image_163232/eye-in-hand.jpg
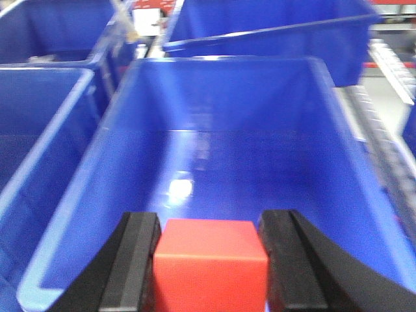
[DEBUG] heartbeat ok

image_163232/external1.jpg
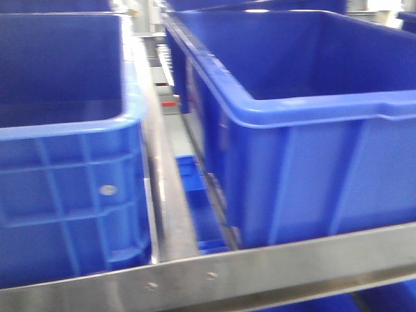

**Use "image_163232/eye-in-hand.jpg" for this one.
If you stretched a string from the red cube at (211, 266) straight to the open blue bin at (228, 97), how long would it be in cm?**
53.0

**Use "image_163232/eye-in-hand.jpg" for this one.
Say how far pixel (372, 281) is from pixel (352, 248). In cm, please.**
35.5

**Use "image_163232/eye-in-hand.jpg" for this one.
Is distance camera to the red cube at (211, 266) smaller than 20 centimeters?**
yes

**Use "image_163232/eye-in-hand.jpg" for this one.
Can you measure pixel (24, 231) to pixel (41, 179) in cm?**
6.9

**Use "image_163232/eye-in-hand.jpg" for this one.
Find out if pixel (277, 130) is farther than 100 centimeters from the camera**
no

